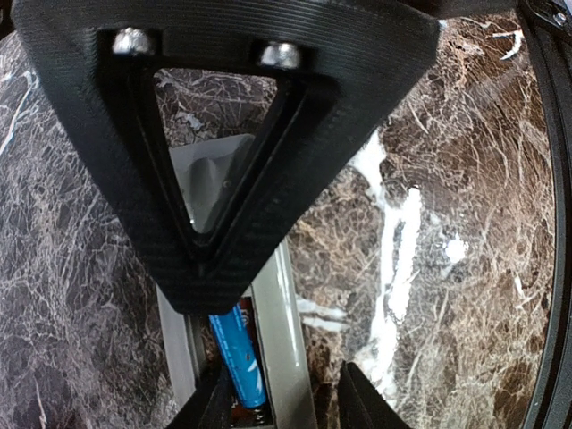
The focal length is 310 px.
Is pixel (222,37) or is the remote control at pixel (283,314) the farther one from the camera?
the remote control at pixel (283,314)

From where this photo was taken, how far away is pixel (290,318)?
The camera is 3.7 in from pixel (290,318).

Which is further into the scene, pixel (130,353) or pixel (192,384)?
It would be pixel (130,353).

